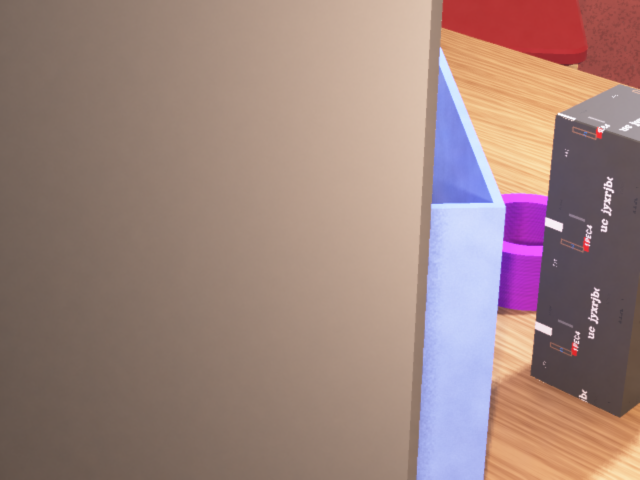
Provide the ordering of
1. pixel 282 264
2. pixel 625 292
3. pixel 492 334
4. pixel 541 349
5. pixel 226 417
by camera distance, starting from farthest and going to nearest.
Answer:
pixel 541 349
pixel 625 292
pixel 492 334
pixel 226 417
pixel 282 264

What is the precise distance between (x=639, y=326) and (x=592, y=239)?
6.7 cm

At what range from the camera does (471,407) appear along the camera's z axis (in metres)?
0.81

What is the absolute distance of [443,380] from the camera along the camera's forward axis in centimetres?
80.2

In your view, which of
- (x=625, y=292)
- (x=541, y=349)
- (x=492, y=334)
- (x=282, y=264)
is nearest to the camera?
(x=282, y=264)

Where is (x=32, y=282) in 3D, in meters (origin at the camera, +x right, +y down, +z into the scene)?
(-0.115, 0.017, 0.566)

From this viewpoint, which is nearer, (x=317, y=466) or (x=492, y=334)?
(x=317, y=466)

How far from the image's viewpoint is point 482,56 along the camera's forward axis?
1.58 meters

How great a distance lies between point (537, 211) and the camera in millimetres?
1149

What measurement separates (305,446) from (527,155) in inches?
33.76

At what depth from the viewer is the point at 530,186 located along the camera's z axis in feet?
4.21

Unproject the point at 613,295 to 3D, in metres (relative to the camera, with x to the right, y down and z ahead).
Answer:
(0.193, 0.036, 0.931)

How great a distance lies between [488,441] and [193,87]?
515 mm

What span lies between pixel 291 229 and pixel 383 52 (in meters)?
0.08

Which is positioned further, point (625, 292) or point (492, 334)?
point (625, 292)

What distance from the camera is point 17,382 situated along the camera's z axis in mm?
597

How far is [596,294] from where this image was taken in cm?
94.1

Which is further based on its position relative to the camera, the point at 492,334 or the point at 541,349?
the point at 541,349

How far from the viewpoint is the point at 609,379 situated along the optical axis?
3.143 ft

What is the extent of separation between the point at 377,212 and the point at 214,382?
0.11 meters

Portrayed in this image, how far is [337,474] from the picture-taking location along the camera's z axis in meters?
0.52

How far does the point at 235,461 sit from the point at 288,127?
14.8 centimetres

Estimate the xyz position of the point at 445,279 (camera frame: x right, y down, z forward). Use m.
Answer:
(0.068, 0.021, 0.771)
